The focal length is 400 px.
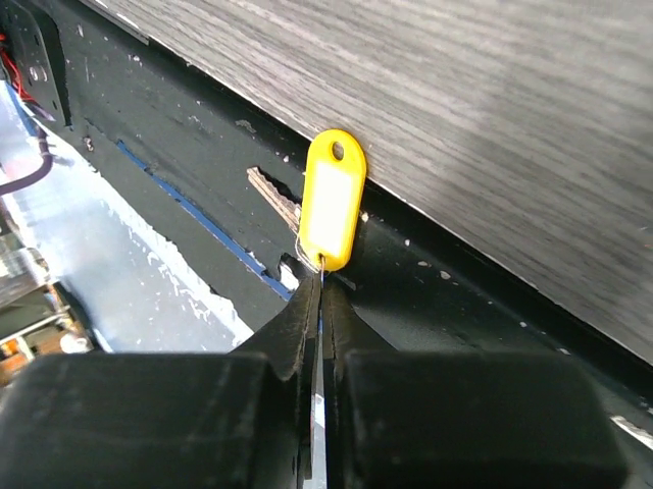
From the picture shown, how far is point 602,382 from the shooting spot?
0.03m

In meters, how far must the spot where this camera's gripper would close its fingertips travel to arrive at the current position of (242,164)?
0.06

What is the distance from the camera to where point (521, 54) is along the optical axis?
78 millimetres

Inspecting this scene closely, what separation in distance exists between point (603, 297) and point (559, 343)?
0.02m

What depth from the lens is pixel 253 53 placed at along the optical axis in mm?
129

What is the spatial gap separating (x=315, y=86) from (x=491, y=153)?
5.5 cm

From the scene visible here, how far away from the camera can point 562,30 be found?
72 mm

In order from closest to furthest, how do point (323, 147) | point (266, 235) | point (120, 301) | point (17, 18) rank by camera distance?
point (323, 147) → point (266, 235) → point (17, 18) → point (120, 301)

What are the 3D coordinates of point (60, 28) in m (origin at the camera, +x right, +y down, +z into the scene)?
(-0.152, -0.123, 0.225)

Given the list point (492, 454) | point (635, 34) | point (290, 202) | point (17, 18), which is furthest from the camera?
point (17, 18)

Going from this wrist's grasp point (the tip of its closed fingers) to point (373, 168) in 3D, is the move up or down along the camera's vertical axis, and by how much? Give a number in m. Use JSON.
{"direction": "up", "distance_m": 0.040}

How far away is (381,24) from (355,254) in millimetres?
69

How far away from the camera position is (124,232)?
0.29 metres

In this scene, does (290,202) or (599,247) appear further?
(290,202)

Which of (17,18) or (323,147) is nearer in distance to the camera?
(323,147)

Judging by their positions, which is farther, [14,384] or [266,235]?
[266,235]

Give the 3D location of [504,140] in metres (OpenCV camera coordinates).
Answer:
(0.039, -0.023, 0.087)

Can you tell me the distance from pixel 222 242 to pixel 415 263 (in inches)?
4.09

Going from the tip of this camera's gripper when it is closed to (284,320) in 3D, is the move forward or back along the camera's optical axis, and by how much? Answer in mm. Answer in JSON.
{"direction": "back", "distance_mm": 46}

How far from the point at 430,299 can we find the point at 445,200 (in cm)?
3.3

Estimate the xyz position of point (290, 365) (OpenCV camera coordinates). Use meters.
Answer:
(-0.007, 0.023, 0.075)

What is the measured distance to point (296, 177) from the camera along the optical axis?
14.0cm

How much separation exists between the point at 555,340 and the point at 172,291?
0.24 m

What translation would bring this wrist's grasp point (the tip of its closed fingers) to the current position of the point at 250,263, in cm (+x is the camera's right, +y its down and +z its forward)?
(-3.3, -0.9, 3.3)

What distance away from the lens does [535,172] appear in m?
0.09

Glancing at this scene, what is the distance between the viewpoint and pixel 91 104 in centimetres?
23.9

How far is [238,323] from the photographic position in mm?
219
